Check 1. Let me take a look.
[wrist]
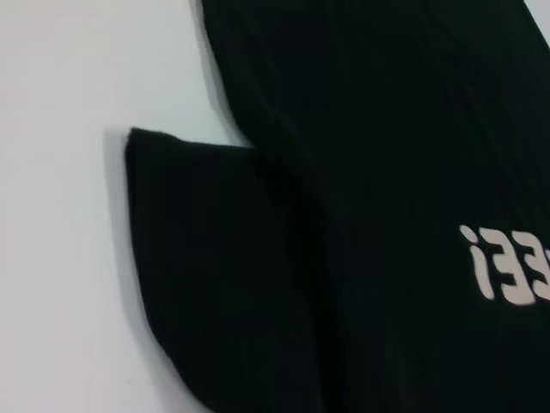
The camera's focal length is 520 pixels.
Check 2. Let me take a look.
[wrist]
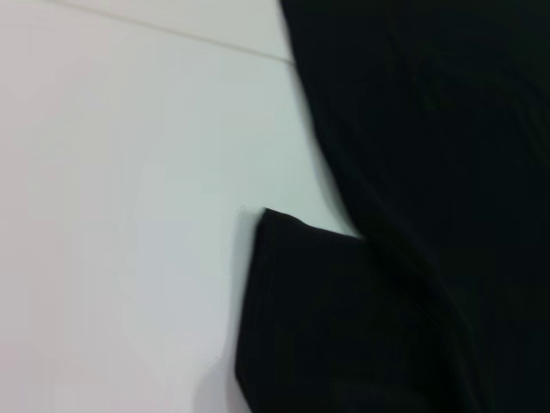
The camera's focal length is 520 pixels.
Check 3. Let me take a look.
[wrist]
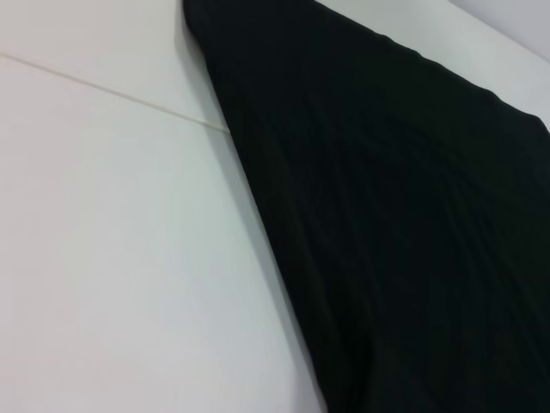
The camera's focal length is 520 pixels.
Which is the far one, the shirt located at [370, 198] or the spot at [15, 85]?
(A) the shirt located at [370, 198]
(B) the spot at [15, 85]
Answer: (A)
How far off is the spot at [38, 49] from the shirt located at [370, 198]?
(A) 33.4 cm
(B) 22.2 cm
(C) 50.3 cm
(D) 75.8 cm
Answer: (B)
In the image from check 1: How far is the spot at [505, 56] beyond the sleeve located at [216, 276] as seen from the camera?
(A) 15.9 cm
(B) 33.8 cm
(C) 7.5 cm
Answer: (B)
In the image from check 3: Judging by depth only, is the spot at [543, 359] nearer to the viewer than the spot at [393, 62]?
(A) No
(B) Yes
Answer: (B)
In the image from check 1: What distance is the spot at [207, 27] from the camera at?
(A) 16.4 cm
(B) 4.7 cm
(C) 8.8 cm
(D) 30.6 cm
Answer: (D)
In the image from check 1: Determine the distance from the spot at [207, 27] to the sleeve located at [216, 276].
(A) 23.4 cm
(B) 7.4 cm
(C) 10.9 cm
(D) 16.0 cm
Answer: (D)
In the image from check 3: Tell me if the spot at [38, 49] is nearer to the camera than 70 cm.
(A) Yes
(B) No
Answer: (A)
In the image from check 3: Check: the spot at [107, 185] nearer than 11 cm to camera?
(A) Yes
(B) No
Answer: (B)
